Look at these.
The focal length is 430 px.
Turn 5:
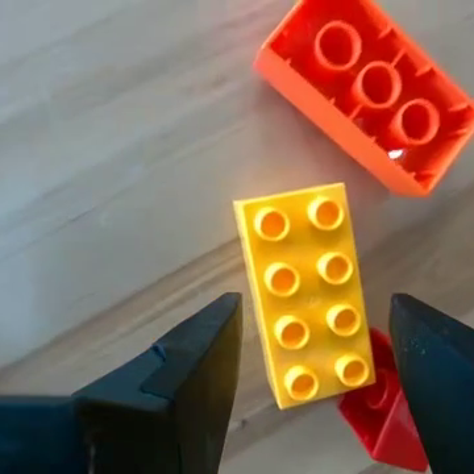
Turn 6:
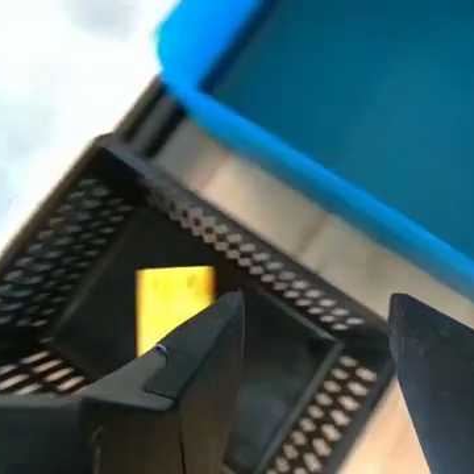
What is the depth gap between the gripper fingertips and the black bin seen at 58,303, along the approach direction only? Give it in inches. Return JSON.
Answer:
{"answer_in": 3.4}
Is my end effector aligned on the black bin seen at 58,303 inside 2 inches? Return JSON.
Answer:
{"answer": false}
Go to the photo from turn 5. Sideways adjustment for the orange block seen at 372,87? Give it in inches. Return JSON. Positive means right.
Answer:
{"right_in": 0.6}
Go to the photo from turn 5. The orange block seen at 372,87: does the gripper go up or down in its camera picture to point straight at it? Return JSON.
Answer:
{"answer": "up"}
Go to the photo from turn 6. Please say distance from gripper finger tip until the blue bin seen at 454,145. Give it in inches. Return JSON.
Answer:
{"answer_in": 6.6}
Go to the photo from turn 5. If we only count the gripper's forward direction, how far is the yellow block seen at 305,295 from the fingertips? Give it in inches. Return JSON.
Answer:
{"answer_in": 0.5}
